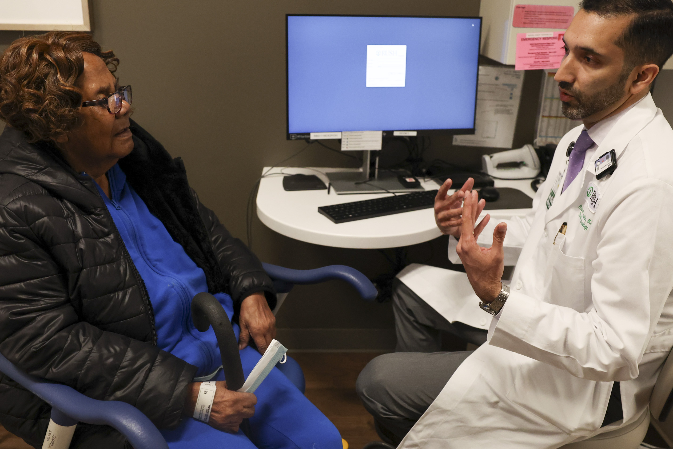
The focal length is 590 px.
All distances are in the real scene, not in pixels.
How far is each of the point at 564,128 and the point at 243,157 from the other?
1215 mm

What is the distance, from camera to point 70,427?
1.14 metres

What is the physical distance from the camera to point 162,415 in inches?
46.3

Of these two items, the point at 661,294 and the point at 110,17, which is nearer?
the point at 661,294

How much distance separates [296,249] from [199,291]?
887mm

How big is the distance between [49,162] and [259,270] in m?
0.58

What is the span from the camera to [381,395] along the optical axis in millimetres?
1419

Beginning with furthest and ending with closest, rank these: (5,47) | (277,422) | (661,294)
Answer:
(5,47) → (277,422) → (661,294)

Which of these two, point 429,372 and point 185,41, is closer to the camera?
point 429,372

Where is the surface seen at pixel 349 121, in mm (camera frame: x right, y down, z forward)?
(43, -351, 1994)

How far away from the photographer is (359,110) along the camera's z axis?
6.53ft

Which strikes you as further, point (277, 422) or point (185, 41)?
point (185, 41)

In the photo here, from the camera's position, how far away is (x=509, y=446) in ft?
4.19

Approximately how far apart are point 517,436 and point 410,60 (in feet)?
4.01

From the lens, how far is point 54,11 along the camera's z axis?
1967 millimetres

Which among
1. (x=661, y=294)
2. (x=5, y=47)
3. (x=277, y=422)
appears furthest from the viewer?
(x=5, y=47)

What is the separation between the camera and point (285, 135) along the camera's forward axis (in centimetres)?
221

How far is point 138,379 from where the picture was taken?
3.90ft

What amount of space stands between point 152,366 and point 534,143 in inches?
66.1

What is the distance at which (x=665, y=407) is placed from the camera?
125cm

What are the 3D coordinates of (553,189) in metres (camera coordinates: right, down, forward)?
(0.56, -0.09, 1.53)

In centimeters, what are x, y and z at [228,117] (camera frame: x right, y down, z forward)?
(-40, -40, 217)

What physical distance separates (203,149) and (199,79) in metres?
0.26
